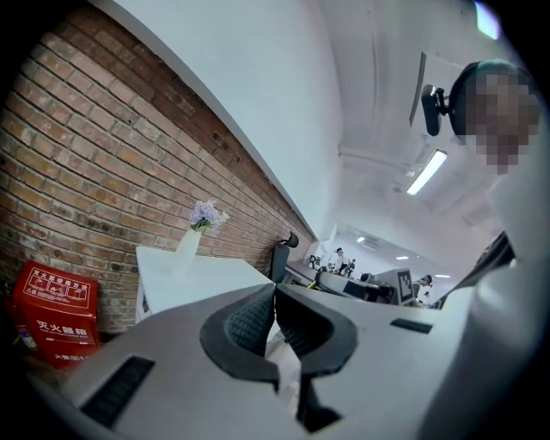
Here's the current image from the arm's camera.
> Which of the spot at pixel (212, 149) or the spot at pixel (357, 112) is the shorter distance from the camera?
Going with the spot at pixel (212, 149).
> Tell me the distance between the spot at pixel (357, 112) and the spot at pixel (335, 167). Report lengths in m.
They're about 0.98 m apart.
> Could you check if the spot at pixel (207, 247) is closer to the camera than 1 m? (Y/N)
Y
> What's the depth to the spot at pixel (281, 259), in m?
Its depth is about 1.54 m.
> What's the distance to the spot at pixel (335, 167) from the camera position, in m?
That's 2.14 m.
